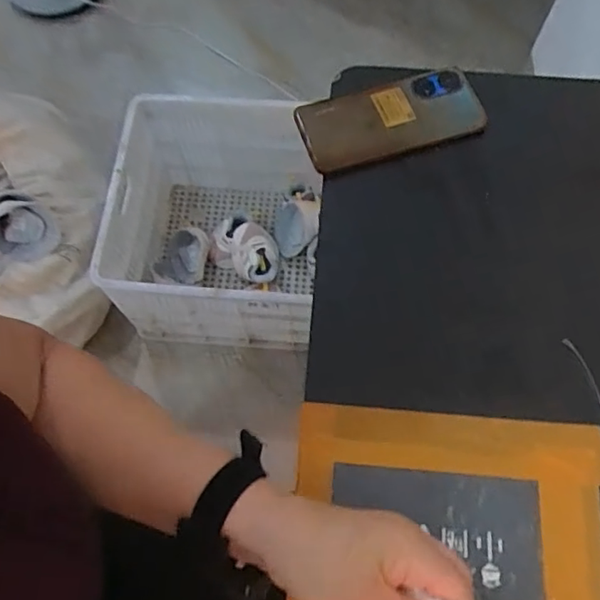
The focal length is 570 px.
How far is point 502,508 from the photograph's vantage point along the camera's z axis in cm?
39.3

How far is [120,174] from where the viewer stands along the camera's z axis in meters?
1.059

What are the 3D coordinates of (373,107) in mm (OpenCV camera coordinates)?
(68, -178, 525)

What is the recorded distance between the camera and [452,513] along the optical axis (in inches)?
15.48

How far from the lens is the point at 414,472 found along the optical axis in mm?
406

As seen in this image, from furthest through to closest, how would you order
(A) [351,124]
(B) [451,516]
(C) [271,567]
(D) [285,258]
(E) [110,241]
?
(D) [285,258], (E) [110,241], (A) [351,124], (B) [451,516], (C) [271,567]

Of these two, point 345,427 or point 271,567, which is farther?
point 345,427

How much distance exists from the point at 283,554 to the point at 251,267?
932 mm

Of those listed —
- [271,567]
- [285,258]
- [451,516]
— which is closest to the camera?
[271,567]

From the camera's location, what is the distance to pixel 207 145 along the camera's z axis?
1.211m

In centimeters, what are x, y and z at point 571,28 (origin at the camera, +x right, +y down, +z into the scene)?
(72.6, -72.6, 151.7)

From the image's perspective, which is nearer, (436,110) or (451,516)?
(451,516)

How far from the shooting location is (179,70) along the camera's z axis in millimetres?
1453

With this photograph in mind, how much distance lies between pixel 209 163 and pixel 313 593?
3.511 feet

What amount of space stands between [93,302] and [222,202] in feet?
1.271

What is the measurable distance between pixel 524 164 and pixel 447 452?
0.301m

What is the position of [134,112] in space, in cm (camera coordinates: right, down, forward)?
(-32.3, -36.6, 110.6)

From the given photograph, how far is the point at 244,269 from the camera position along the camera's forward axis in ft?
4.036

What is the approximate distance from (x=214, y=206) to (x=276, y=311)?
15.70 inches

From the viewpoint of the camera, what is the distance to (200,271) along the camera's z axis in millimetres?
1285

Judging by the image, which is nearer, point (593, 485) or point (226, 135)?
point (593, 485)

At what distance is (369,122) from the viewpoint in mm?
515

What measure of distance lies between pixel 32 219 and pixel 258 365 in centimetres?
52.6
